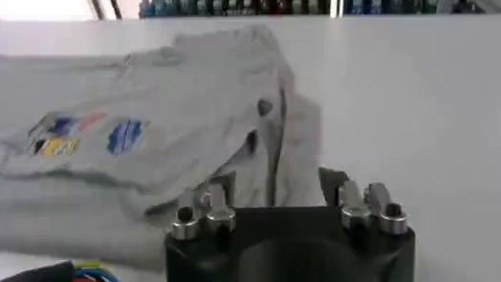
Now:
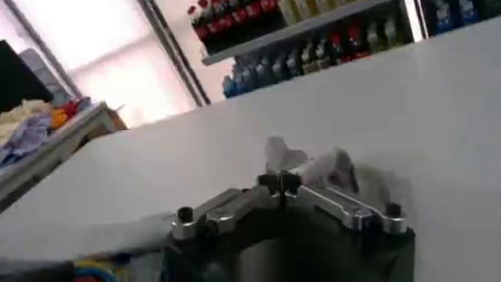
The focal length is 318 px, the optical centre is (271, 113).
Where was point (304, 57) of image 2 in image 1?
[231, 3]
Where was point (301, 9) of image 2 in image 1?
out of view
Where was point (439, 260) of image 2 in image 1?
[328, 154]
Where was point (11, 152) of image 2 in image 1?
out of view
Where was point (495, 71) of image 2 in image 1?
[386, 52]
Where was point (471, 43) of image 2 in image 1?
[376, 29]
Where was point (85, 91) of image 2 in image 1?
out of view
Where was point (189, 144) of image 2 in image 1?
[122, 51]
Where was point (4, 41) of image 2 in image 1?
out of view
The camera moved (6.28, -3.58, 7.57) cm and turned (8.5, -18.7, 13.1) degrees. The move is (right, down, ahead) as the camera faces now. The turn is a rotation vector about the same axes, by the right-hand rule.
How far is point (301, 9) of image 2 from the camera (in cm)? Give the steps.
In image 1: out of view, so can't triangulate
Depth by eye: about 127.5 cm
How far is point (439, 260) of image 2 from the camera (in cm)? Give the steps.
In image 1: (328, 154)
Lens distortion: small
With the camera's turn undone = (328, 154) rotated by (-8.5, 18.7, -13.1) degrees = (465, 182)
Parallax in y = 182 - 260 = -78 px
Pixels from centre = 182 - 113 = 69 px
Depth = (focal length * move down - pixels from centre * move ahead) / parallax = (318 * (-3.58) - 69 * 7.57) / (-78) = (-1138.44 - 522.33) / (-78) = -1660.77 / (-78) = 21.3 cm
